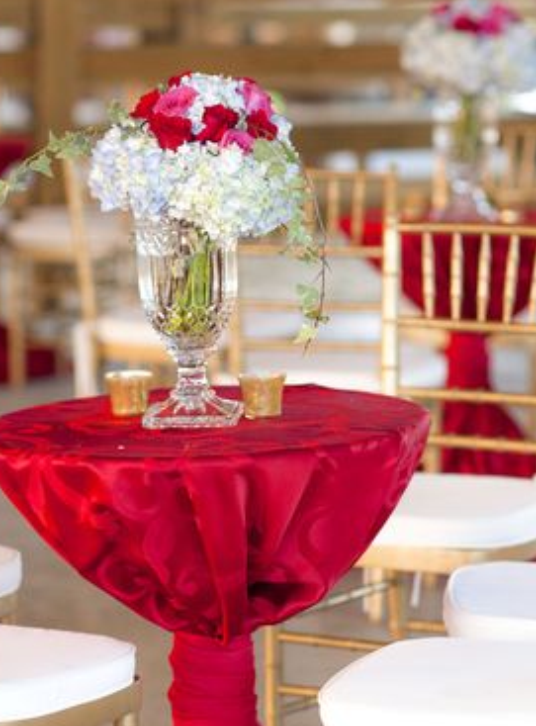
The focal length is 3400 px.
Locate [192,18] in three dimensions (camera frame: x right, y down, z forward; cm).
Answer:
(-34, -155, 1533)

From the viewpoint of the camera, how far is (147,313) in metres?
4.87

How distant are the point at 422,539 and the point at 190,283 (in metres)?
0.95

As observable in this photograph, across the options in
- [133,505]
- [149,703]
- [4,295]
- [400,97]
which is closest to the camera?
[133,505]

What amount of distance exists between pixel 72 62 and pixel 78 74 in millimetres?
68

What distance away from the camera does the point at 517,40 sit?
28.8 feet

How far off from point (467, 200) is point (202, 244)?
3919mm

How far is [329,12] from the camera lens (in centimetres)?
1588

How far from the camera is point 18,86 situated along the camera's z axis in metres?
14.0

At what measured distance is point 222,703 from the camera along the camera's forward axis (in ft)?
15.5

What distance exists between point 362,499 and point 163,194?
51cm

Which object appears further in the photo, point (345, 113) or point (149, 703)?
point (345, 113)

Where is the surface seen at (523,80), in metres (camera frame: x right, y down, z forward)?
(0.65, -0.72, 8.74)

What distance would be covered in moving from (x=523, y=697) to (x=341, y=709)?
21 cm

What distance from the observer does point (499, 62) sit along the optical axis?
870 cm

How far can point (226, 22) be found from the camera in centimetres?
1583

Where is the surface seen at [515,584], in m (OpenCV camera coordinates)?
(0.35, 0.32, 4.87)

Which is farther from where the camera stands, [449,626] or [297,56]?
[297,56]

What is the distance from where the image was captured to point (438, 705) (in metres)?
3.94

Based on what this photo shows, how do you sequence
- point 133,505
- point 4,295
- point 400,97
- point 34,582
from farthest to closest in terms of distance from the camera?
point 400,97
point 4,295
point 34,582
point 133,505

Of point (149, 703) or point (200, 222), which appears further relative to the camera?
point (149, 703)

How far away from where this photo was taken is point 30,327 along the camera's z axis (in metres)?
13.7

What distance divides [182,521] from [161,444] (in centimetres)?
18
